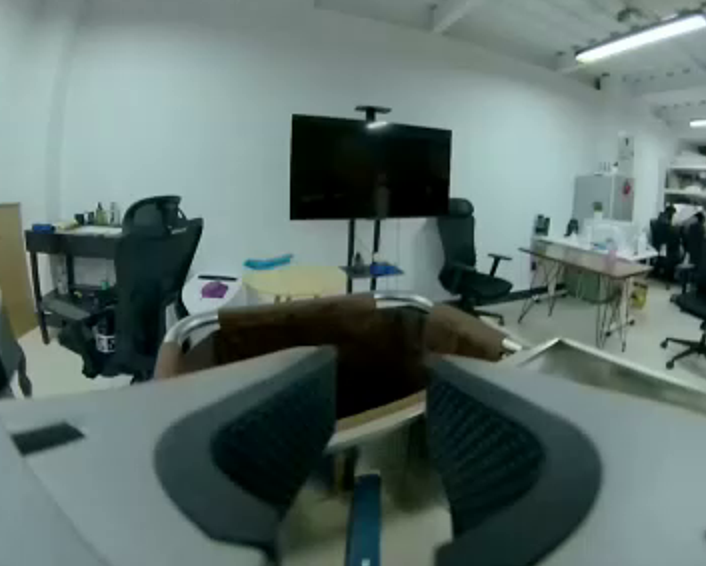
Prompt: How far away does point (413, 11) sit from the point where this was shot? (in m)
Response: 2.018 metres

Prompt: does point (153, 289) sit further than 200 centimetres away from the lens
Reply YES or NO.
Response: NO

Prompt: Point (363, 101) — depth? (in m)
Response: 2.277 metres

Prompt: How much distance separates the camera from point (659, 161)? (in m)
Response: 3.292 metres

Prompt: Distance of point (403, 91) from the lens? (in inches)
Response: 90.5 inches

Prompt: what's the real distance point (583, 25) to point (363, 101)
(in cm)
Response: 230.2 centimetres

